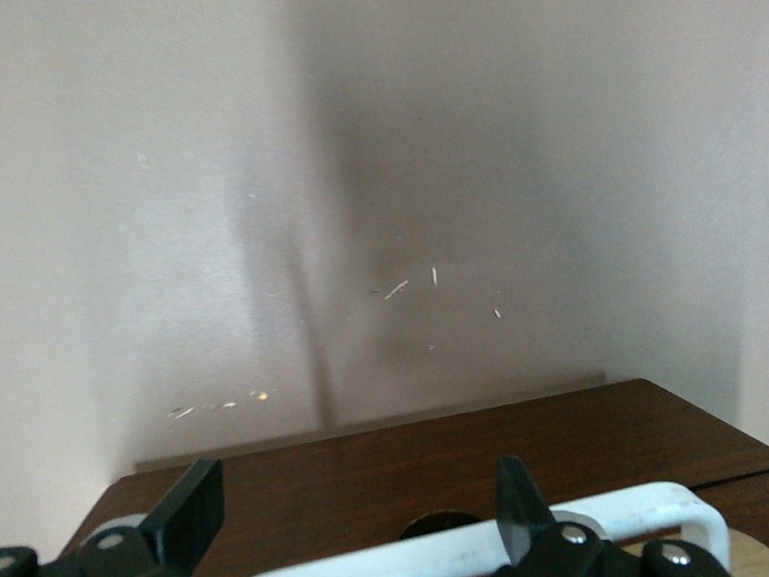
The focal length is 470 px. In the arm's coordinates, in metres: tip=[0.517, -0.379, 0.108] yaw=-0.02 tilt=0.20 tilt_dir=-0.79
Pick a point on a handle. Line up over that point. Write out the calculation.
Handle: pixel (649, 511)
Going straight down, the gripper lands at: (341, 354)
Gap right in the image ~ 0.097 m
Gap up in the image ~ -0.013 m
Image right, in the arm's axes = (cos(yaw), sin(yaw)) = (cos(-0.02), sin(-0.02)) = (1.000, -0.020)
Image up, in the arm's axes = (-sin(yaw), cos(yaw)) = (0.020, 1.000)
Move = gap right * image right + gap up * image up = 0.097 * (1.000, -0.020) + (-0.013) * (0.020, 1.000) = (0.097, -0.015) m
New position = tip + move = (0.517, -0.379) + (0.097, -0.015) = (0.614, -0.394) m
Distance to move = sqrt(0.097**2 + (-0.015)**2) = 0.098 m
Lined up before the move (within 0.02 m)? 0.098 >= 0.02, so no
